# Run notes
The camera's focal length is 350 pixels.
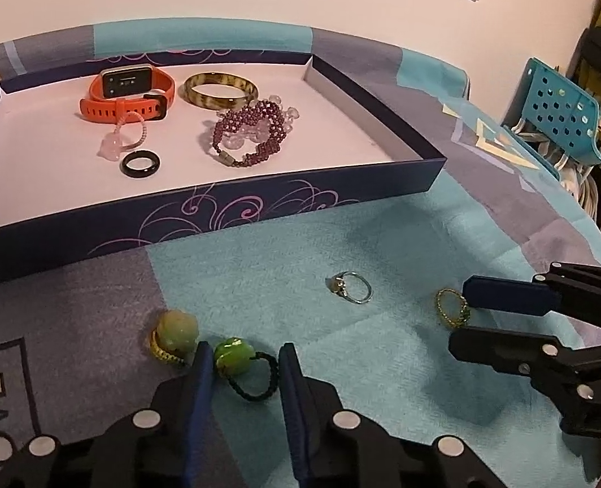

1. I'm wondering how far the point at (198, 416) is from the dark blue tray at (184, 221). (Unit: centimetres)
About 9.2 centimetres
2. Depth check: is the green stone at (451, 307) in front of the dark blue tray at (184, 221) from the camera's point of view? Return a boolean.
False
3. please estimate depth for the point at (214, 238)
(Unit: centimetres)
About 16.3 centimetres
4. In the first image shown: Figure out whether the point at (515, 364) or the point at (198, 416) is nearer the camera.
The point at (198, 416)
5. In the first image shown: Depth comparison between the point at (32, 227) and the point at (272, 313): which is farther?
The point at (272, 313)
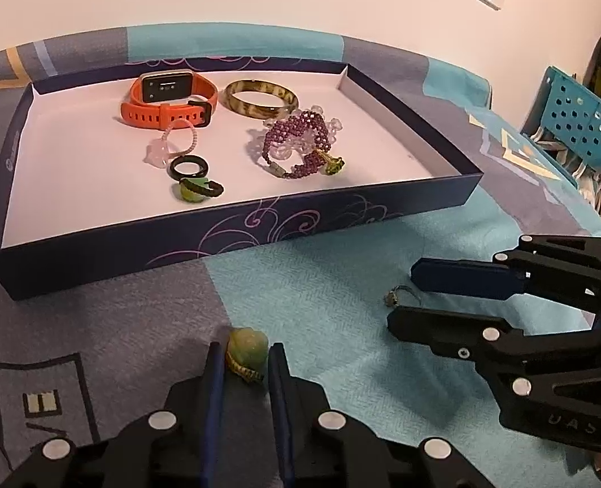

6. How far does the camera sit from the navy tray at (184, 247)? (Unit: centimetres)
About 14.1 centimetres
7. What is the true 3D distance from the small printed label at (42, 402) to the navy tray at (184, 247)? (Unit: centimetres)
About 8.7 centimetres
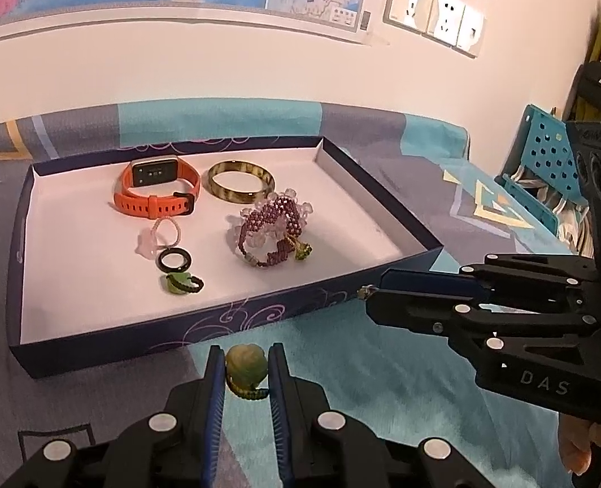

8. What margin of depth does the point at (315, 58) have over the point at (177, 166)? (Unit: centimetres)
About 12.0 centimetres
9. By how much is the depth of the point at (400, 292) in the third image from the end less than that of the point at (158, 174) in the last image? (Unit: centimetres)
10.1 centimetres
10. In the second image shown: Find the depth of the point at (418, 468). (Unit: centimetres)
About 6.5 centimetres
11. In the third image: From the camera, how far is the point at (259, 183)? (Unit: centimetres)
About 31.9 centimetres
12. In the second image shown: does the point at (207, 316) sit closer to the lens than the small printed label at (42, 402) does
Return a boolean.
False
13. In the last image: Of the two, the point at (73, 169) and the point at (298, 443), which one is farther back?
The point at (73, 169)
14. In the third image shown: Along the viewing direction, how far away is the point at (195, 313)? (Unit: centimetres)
About 16.0 centimetres
